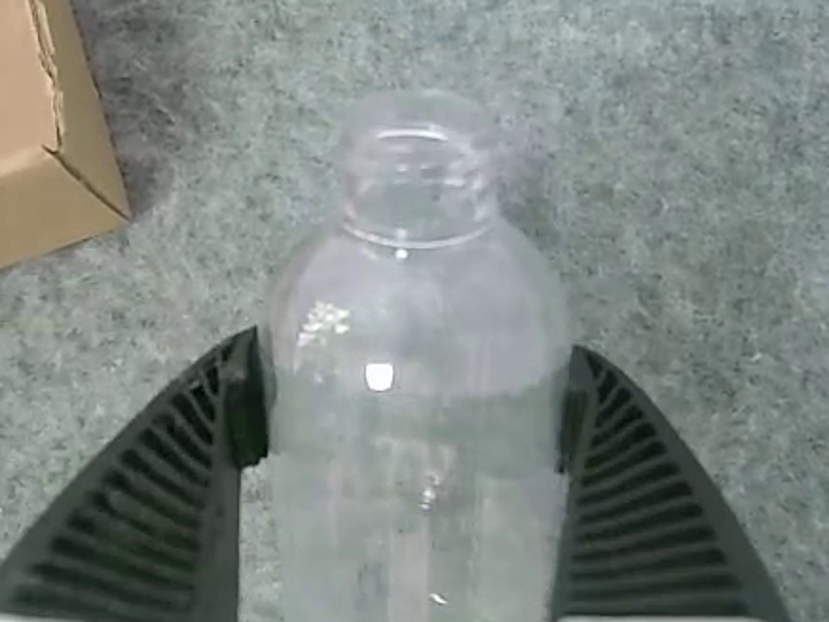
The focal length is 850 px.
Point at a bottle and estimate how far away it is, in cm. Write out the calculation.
Pixel: (425, 452)
Edges: (274, 387), (562, 387)
Size in the image = 562 - 274 = 288 px
Physical size ~ 4.3 cm
Depth = focal length * physical size / size in the image = 850 * 4.3 / 288 = 12.7 cm
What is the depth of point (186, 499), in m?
0.098
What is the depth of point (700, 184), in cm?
23.9
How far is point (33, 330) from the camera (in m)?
0.229
